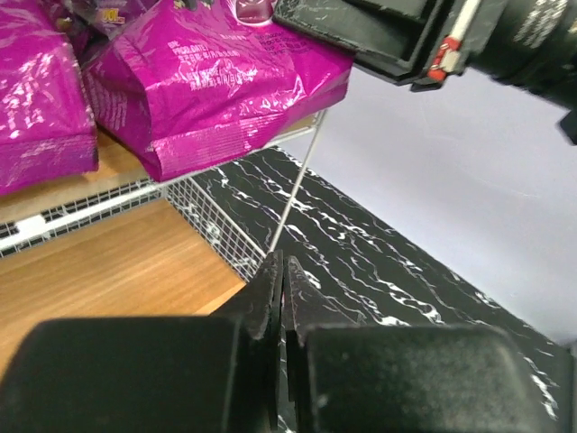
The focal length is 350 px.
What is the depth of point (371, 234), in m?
0.588
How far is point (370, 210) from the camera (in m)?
0.632
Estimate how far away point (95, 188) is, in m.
0.164
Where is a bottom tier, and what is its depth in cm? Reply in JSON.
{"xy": [141, 262], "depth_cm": 41.1}
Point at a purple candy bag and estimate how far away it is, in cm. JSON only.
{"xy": [195, 87], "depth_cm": 14.2}
